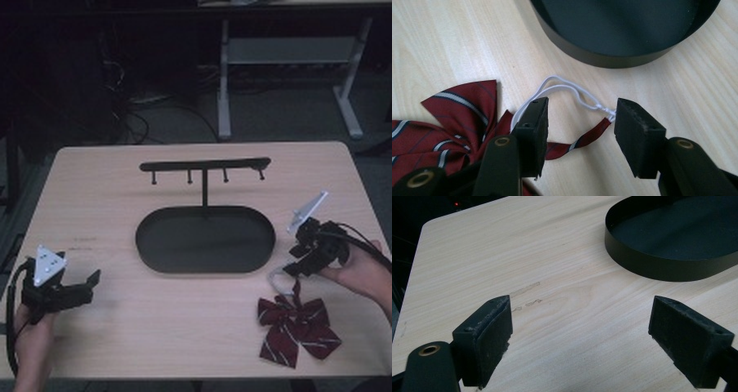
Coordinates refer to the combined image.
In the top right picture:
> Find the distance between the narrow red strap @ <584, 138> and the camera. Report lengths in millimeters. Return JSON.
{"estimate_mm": 148}
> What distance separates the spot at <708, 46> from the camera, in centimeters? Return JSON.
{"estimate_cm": 15.6}
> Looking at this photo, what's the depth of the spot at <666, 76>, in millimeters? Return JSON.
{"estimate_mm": 154}
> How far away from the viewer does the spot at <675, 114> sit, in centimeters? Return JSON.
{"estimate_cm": 15.0}
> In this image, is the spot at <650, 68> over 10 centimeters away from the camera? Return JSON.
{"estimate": true}
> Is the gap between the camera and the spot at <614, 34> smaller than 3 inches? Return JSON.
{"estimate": false}
